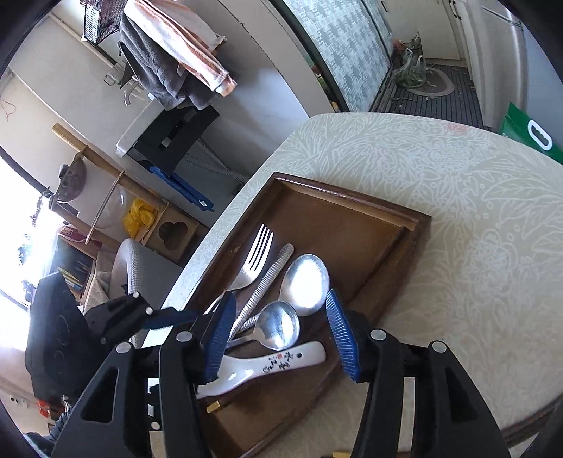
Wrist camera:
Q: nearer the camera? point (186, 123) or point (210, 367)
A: point (210, 367)
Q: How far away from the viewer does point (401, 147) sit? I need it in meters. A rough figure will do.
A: approx. 0.20m
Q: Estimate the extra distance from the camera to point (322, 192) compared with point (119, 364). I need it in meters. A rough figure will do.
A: approx. 0.14m
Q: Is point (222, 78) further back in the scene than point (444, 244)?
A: yes
